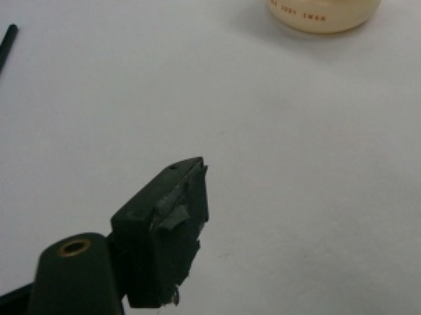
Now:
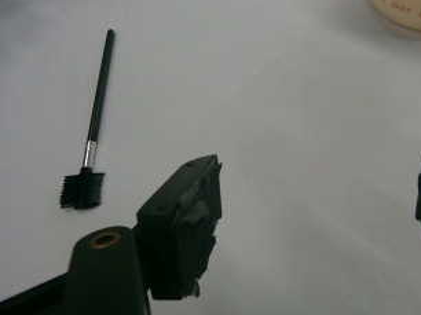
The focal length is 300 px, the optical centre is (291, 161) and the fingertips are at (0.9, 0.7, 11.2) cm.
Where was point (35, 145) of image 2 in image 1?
out of view
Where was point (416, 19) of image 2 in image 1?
[306, 22]
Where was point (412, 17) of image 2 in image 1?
[300, 19]
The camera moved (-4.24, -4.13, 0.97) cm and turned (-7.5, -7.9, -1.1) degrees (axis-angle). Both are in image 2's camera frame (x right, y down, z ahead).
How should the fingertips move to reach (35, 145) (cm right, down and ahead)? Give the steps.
In image 1: out of view, so can't triangulate
Depth: about 22.3 cm
Right of the camera: about -19.2 cm
Down from the camera: about -1.3 cm
From the fingertips = (right, down, depth) - fingertips = (-19.2, -1.3, 22.3) - (0.9, 0.7, 11.2) = (-20.1, -2.0, 11.1) cm
Would the fingertips close on that exact spot? no
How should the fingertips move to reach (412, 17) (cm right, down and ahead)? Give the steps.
In image 1: (300, 19)
Lens distortion: small
With the camera's turn undone = (300, 19) rotated by (7.5, 7.9, 1.1) degrees = (348, -35)
Parallax in x = 348 - 412 = -64 px
Pixels from centre = 348 - 291 = 57 px
Depth = (focal length * move right - pixels from centre * move ahead) / parallax = (300 * (-4.24) - 57 * 0.97) / (-64) = (-1272 - 55.29) / (-64) = -1327.29 / (-64) = 20.7 cm
Right of the camera: about 8.5 cm
Down from the camera: about -10.1 cm
From the fingertips = (right, down, depth) - fingertips = (8.5, -10.1, 20.7) - (0.9, 0.7, 11.2) = (7.6, -10.8, 9.5) cm
Would the fingertips close on that exact spot? no
